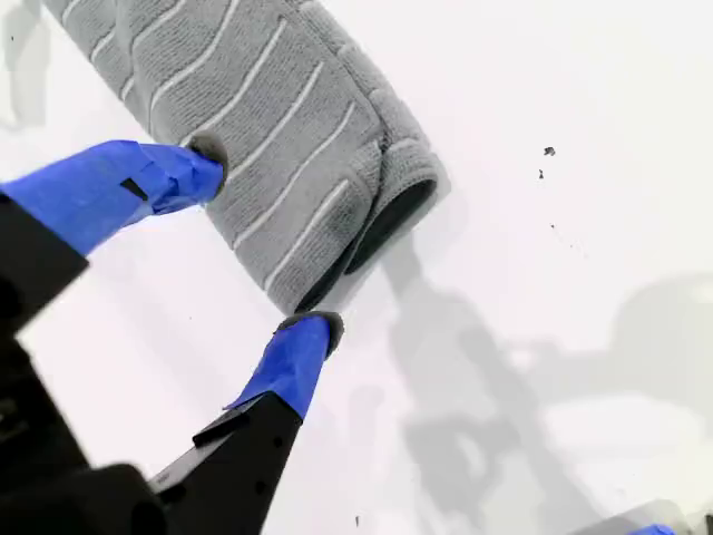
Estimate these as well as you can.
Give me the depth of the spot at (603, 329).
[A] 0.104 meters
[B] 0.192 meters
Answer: B
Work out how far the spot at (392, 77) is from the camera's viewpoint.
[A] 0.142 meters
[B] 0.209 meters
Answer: B
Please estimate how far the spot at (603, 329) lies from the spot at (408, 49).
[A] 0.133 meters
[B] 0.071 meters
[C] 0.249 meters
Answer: A
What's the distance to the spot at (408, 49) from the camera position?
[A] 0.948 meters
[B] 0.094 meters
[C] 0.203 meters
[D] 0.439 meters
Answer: C
